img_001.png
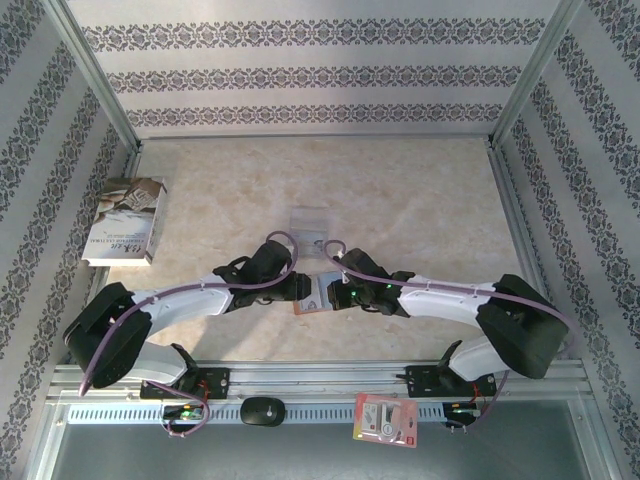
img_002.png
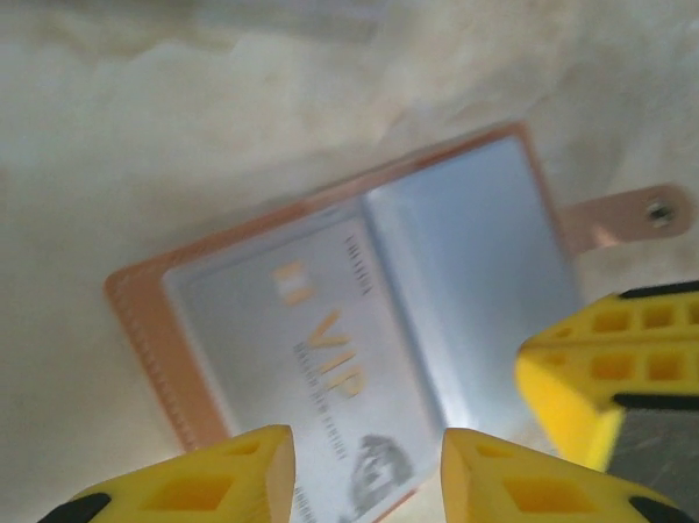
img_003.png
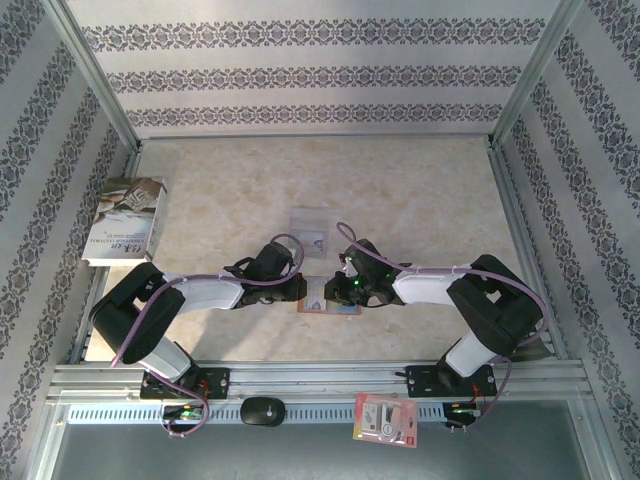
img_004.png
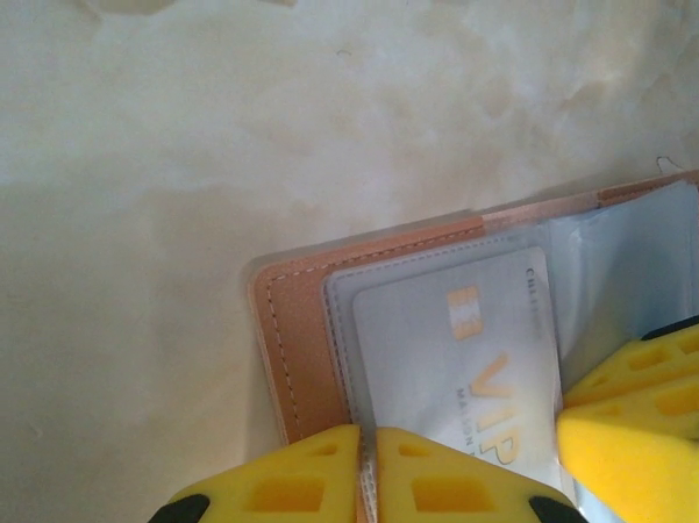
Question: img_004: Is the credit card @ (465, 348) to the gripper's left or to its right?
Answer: Right, that's it.

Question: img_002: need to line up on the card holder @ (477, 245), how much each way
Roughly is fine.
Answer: Slide 0.04 metres to the right and 0.01 metres up.

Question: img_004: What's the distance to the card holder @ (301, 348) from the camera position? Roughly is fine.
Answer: Roughly 0.09 metres from the viewpoint.

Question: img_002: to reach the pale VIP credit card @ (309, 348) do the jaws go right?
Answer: No

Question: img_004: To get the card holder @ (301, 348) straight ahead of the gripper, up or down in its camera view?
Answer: Up, toward the card holder @ (301, 348).

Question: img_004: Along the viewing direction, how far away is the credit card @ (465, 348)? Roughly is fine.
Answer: I'd estimate 0.10 metres.

